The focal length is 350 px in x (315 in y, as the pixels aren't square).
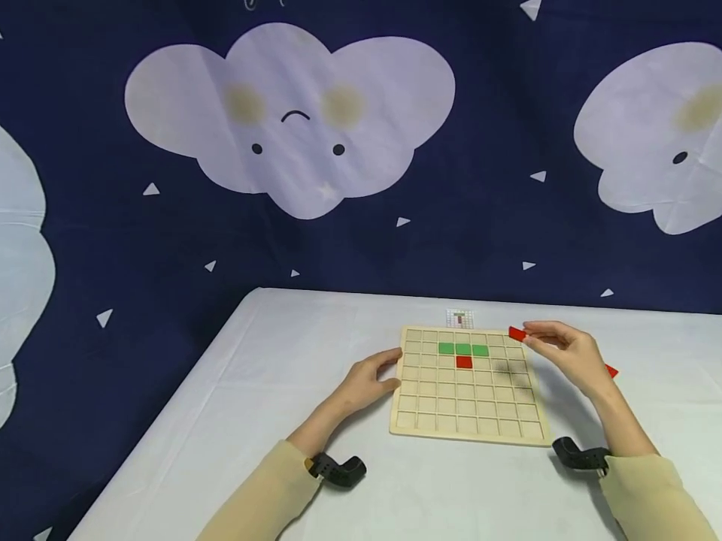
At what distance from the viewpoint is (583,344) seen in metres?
0.43

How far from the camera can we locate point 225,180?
2.007 feet

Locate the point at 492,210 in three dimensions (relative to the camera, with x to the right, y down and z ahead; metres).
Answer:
(0.222, -0.112, 0.580)

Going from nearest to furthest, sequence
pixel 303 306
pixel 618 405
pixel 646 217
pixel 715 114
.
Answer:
pixel 618 405, pixel 715 114, pixel 646 217, pixel 303 306

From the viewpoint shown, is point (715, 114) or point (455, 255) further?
point (455, 255)

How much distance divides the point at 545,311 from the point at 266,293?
58.4cm

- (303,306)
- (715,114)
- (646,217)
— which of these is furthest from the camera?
(303,306)

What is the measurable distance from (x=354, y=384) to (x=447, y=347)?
19.4cm

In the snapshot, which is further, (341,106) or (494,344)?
(494,344)

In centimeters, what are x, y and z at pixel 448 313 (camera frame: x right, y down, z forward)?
(17.3, 9.4, 68.4)

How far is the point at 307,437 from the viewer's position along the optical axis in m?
0.45

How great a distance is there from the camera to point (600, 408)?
39.5 centimetres

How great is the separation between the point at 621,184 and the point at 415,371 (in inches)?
17.37

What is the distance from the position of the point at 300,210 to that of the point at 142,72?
286 millimetres

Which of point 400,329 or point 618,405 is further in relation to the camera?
point 400,329

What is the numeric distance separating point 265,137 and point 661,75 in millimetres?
531

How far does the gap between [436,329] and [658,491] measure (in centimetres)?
37.4

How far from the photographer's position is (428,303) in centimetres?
71.6

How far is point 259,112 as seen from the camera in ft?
1.73

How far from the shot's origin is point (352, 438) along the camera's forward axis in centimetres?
49.0

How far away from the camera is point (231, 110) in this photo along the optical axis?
53.0 cm

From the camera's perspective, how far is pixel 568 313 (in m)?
0.68

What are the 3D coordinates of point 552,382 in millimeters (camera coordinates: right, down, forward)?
(299, 194, 527)
